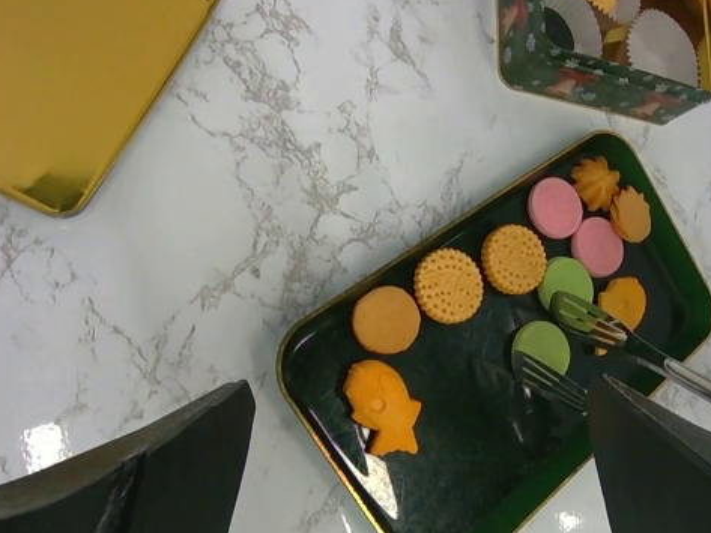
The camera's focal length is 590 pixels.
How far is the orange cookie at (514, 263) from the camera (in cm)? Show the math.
Actual size: about 4.7 cm
Edge pixels: (514, 224), (514, 293)
Size in pixels = 293 - 224 = 69 px
Distance = focal length * actual size / size in pixels = 590 * 4.7 / 69 = 40.2 cm
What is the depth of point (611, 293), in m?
0.425
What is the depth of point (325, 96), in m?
0.369
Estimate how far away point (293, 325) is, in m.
0.345
